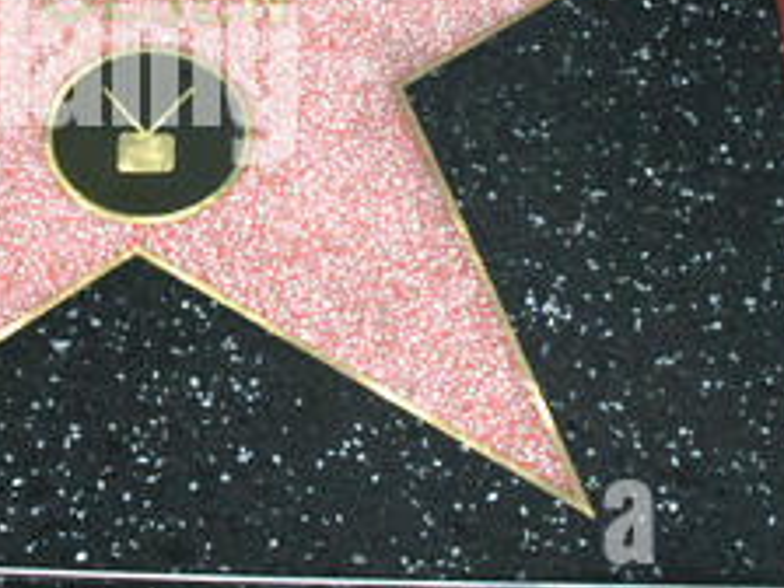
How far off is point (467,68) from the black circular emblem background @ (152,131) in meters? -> Estimated: 0.25 metres.
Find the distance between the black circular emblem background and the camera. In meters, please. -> 1.58 metres.
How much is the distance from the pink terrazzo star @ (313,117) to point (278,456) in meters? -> It's about 0.26 metres.
